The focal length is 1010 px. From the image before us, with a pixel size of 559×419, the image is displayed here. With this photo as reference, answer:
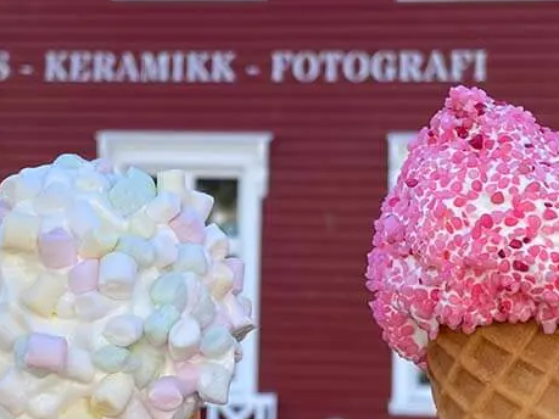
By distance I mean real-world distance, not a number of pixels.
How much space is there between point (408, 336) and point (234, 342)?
36 centimetres

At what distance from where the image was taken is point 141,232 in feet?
6.49

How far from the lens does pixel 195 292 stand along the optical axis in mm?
1974

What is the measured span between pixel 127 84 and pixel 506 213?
846 centimetres

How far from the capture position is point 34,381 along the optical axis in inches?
74.0

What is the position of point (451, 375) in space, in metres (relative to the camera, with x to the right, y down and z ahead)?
(0.34, 0.33, 2.02)

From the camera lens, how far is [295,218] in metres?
9.70

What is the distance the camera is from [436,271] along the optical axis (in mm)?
1918

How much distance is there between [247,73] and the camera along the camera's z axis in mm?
9893

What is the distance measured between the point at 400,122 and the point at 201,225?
7.72m

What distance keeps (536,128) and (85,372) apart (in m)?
1.02

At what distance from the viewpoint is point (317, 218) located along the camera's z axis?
9.67 m

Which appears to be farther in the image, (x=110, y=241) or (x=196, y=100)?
(x=196, y=100)

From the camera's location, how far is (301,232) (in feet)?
31.8

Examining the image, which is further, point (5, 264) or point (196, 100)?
point (196, 100)

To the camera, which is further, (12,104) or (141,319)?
(12,104)

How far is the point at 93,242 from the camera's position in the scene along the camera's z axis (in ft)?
6.27

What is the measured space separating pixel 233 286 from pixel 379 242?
1.02 feet

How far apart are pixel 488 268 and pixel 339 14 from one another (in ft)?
26.9

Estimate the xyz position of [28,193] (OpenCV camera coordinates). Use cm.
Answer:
(-48, -3, 196)

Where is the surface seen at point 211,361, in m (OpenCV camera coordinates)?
(-0.13, 0.30, 1.98)
